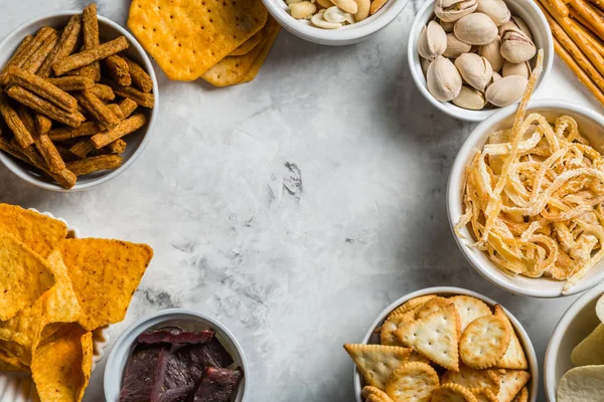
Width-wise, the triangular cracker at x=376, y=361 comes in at 2.9 cm.
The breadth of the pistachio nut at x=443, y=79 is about 1.8 cm.
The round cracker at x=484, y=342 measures 3.0 cm across.
